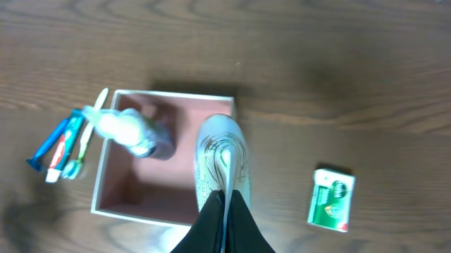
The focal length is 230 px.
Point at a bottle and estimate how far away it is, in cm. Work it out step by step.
Pixel: (138, 133)
Endpoints: (120, 144), (139, 112)
Size in the image = √((139 - 120)² + (144 - 112)²) = 37 px
True size ≈ 5.3 cm
Distance = focal length × true size / size in the image = 230 × 5.3 / 37 = 32.9 cm
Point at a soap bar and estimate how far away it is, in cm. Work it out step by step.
Pixel: (334, 183)
Endpoints: (327, 227), (335, 172)
Size in the image = √((335 - 327)² + (227 - 172)²) = 56 px
True size ≈ 8.6 cm
Distance = focal length × true size / size in the image = 230 × 8.6 / 56 = 35.3 cm
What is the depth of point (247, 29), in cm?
45.8
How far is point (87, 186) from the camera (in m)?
0.43
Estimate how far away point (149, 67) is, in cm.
46.8
